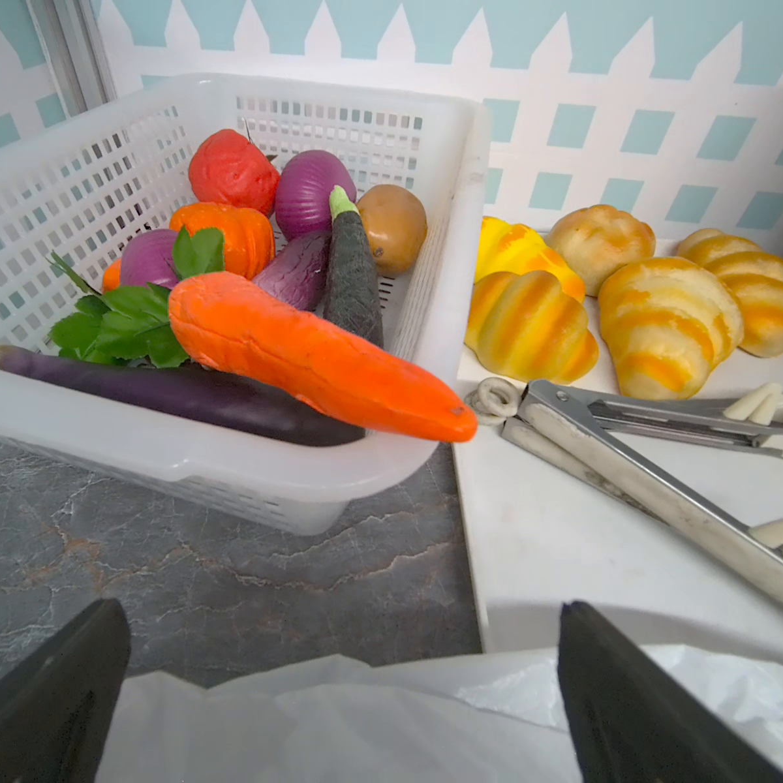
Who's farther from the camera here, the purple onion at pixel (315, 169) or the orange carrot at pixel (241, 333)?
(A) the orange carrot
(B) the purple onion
(B)
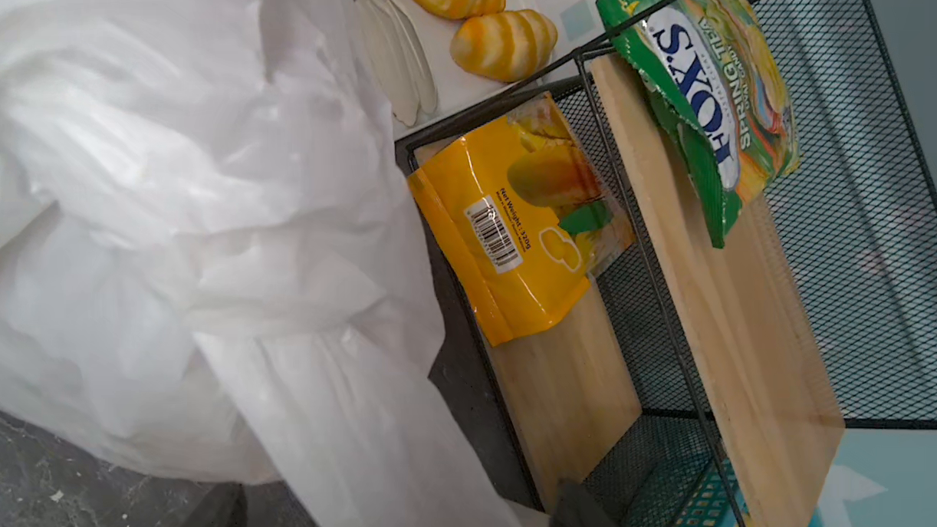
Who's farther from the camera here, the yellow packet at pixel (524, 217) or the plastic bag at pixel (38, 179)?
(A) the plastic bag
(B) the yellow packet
(B)
